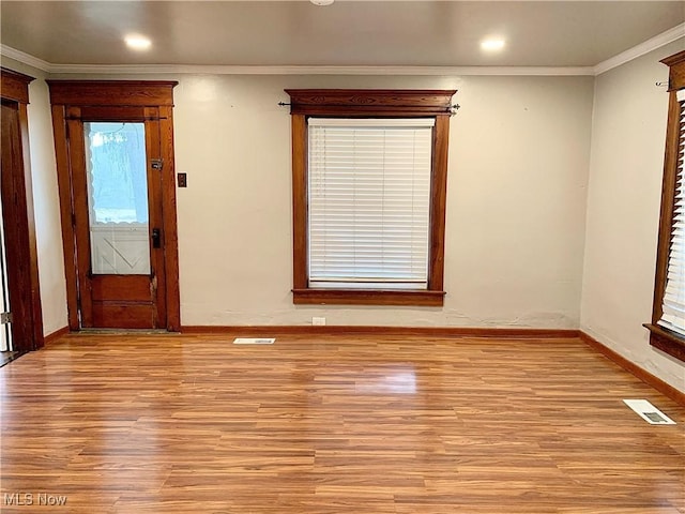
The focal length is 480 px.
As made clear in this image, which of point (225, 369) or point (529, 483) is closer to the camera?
point (529, 483)

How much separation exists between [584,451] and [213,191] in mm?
3560

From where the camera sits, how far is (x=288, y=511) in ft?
6.81

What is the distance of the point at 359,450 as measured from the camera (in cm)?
255

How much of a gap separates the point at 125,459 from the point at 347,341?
7.56ft

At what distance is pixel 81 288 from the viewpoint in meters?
4.59

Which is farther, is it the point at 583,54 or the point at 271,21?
the point at 583,54

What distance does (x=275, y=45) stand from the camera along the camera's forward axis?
11.8 feet

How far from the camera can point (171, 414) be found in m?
2.94

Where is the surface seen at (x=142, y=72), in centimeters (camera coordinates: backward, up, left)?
(-432, 166, 180)

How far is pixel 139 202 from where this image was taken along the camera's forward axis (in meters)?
4.50

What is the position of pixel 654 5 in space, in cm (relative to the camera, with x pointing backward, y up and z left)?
(-275, 144, -179)

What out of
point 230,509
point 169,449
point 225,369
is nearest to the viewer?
point 230,509

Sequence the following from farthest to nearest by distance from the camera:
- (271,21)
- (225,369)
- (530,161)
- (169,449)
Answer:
(530,161), (225,369), (271,21), (169,449)

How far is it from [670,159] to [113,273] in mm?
4706

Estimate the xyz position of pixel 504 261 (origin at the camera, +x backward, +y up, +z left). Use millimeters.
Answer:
(-4508, -45, -1527)

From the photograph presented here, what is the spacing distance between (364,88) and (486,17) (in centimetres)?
151

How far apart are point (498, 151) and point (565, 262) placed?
1225 millimetres

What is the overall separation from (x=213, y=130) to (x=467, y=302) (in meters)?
2.87

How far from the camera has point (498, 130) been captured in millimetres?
4348

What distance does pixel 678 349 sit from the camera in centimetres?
317

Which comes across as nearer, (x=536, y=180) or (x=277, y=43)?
(x=277, y=43)

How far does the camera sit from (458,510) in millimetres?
2088
